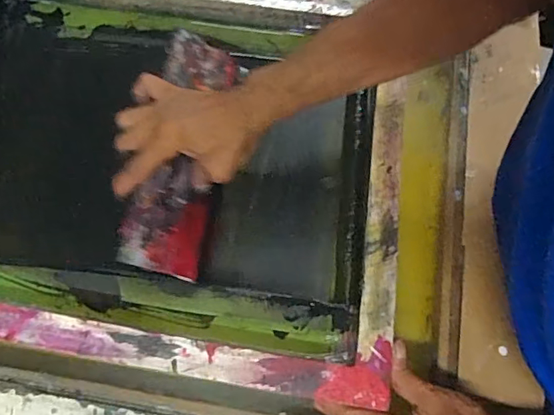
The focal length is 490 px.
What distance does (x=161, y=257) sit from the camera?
1.446 feet

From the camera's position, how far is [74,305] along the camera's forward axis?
457 mm

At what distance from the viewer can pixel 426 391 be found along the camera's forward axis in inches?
16.52

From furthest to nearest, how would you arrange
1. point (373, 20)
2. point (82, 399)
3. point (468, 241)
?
1. point (468, 241)
2. point (82, 399)
3. point (373, 20)

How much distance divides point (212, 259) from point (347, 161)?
0.17 metres

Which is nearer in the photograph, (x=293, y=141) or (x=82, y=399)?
(x=82, y=399)

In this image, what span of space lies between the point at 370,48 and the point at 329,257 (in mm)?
200

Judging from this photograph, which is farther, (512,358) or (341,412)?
(512,358)

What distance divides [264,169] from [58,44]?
0.28m

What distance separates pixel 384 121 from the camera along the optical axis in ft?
1.57

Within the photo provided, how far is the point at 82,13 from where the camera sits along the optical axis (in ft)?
1.79

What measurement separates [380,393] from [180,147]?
265mm

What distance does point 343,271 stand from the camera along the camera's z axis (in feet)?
1.57

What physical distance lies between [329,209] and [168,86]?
0.20 meters

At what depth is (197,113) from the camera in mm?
415

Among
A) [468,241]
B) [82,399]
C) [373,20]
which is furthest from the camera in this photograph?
[468,241]

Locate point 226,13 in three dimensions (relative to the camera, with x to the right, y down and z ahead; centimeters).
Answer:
(-5.7, -21.7, 53.1)

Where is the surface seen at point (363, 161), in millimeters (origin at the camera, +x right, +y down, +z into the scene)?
(89, -48, 509)

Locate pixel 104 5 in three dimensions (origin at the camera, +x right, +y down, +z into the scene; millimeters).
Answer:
(-200, -234, 542)

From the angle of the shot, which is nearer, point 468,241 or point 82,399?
point 82,399

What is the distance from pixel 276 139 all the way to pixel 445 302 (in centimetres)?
23.2

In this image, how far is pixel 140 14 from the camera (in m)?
0.54

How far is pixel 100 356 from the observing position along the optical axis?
0.41 m
